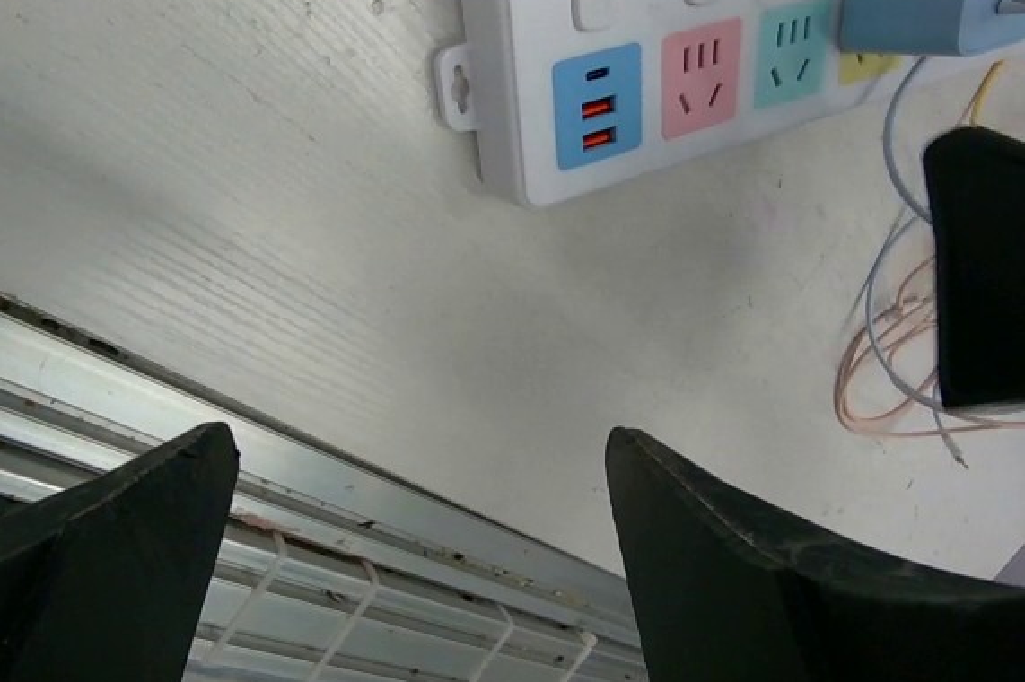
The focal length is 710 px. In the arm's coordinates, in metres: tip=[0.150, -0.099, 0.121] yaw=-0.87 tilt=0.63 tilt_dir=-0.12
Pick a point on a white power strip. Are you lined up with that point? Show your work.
White power strip: at (634, 49)
Where the gripper would land if lowered straight down: (274, 274)
Error right in the picture ≈ 0.111 m
Error up in the picture ≈ 0.068 m
Picture right, in the arm's axes = (cos(yaw), sin(yaw)) = (cos(-0.87), sin(-0.87)) = (0.645, -0.764)
Picture up, in the arm's axes = (-sin(yaw), cos(yaw)) = (0.764, 0.645)
Move = error right × picture right + error up × picture up = 0.111 × (0.645, -0.764) + 0.068 × (0.764, 0.645) = (0.124, -0.041) m
New position = tip + move = (0.150, -0.099) + (0.124, -0.041) = (0.274, -0.140) m
Distance to move = √(0.124² + (-0.041)²) = 0.131 m
Lined up (within 0.02 m)? 0.131 ≥ 0.02, so no
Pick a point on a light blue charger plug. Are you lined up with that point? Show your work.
Light blue charger plug: at (912, 9)
Where the gripper would land if lowered straight down: (274, 274)
Error right in the picture ≈ 0.200 m
Error up in the picture ≈ 0.079 m
Picture right, in the arm's axes = (cos(yaw), sin(yaw)) = (cos(-0.87), sin(-0.87)) = (0.645, -0.764)
Picture up, in the arm's axes = (-sin(yaw), cos(yaw)) = (0.764, 0.645)
Move = error right × picture right + error up × picture up = 0.200 × (0.645, -0.764) + 0.079 × (0.764, 0.645) = (0.189, -0.102) m
New position = tip + move = (0.150, -0.099) + (0.189, -0.102) = (0.339, -0.201) m
Distance to move = √(0.189² + (-0.102)²) = 0.215 m
Lined up (within 0.02 m)? 0.215 ≥ 0.02, so no
